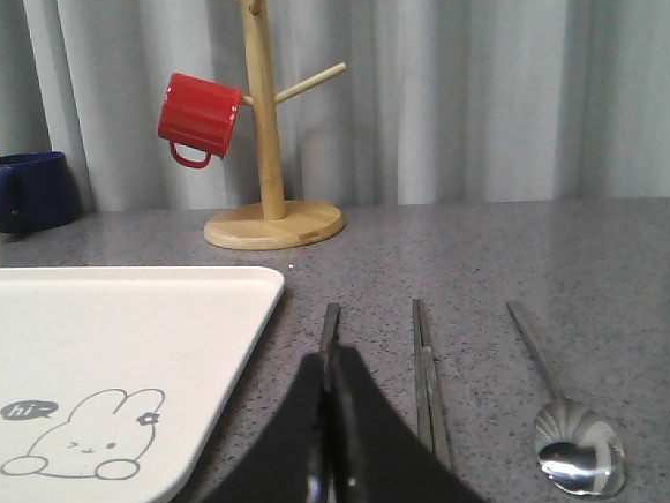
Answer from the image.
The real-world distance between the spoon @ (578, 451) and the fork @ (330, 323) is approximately 181 millimetres.
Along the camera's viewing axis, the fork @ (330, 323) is 393 millimetres out.
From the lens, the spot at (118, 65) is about 667 millimetres away.
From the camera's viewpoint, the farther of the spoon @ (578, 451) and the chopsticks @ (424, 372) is the chopsticks.
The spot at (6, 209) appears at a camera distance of 602 millimetres.
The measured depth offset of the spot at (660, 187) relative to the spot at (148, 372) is 300 millimetres.
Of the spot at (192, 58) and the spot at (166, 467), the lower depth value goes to the spot at (166, 467).
